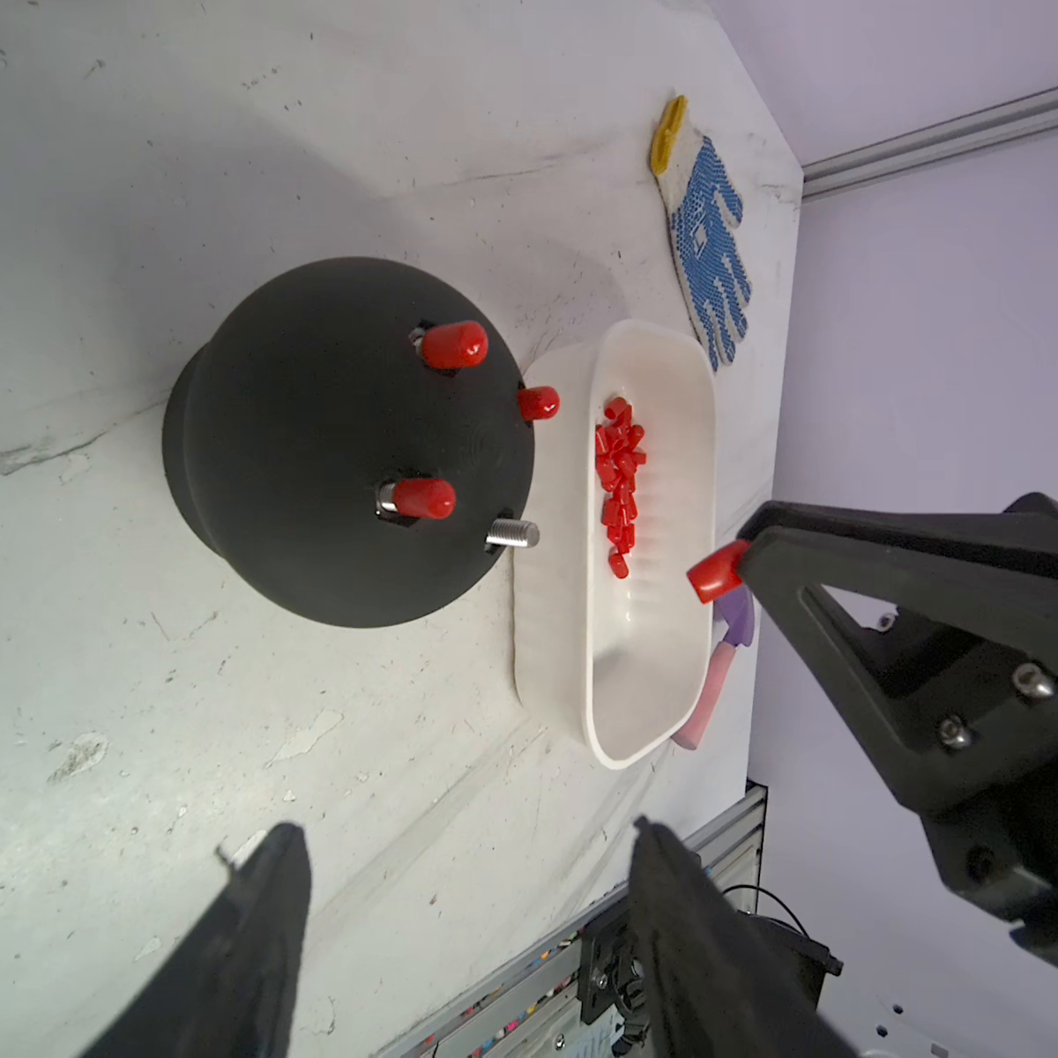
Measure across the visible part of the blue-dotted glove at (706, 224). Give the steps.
Physical size ≈ 21.7 cm
Edge pixels: (676, 99), (736, 346)
Size in the image = √((736 − 676)² + (346 − 99)²) = 254 px
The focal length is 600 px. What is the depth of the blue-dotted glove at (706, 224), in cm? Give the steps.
Depth = focal length × physical size / size in the image = 600 × 21.7 / 254 = 51.3 cm
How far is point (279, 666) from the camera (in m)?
0.261
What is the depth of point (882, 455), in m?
0.697
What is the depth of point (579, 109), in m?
0.392
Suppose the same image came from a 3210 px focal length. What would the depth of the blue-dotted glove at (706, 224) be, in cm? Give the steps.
Depth = focal length × physical size / size in the image = 3210 × 21.7 / 254 = 274.2 cm
